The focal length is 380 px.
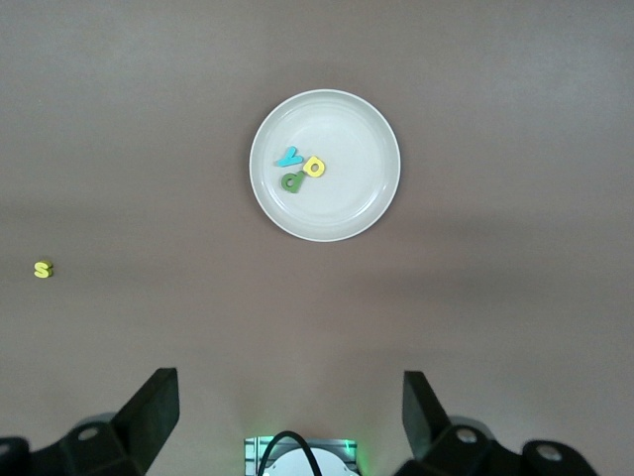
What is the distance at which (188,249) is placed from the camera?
558 millimetres

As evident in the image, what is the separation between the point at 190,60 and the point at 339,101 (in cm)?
19.5

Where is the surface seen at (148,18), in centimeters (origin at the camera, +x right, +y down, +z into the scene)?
(-21.1, -27.2, 46.8)

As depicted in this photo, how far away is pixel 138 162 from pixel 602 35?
0.626 metres

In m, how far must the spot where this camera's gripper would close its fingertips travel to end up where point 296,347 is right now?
0.459

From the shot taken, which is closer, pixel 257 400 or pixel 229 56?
pixel 229 56

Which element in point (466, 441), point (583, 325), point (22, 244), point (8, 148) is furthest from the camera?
point (583, 325)

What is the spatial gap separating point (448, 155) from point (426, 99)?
0.262 feet

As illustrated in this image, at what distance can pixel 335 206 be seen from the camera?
539 mm

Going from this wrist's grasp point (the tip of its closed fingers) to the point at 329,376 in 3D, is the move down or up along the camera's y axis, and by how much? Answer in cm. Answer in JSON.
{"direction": "down", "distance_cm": 16.3}

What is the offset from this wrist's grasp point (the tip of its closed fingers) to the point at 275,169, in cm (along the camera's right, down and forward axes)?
(-4.8, -15.5, 35.6)

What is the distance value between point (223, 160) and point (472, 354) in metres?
0.486

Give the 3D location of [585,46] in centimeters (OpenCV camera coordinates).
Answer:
(34.1, -24.7, 48.6)

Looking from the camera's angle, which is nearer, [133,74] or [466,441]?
[466,441]

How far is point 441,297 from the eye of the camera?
585 millimetres

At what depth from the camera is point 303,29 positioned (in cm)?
47.5

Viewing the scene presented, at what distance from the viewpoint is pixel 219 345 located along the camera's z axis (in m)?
0.606

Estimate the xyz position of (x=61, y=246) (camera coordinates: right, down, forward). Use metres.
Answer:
(-0.375, 0.010, 0.553)

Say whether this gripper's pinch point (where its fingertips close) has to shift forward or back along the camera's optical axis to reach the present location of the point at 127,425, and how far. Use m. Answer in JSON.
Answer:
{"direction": "back", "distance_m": 0.051}

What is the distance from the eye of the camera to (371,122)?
49.3 cm

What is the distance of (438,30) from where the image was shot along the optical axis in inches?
18.81

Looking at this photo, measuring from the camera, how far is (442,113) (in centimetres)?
50.7

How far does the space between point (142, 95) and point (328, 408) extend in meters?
0.551

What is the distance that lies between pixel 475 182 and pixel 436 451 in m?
0.492

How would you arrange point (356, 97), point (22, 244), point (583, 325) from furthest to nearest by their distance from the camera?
1. point (583, 325)
2. point (22, 244)
3. point (356, 97)

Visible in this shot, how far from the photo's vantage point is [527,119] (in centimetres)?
51.1

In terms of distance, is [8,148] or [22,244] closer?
[8,148]
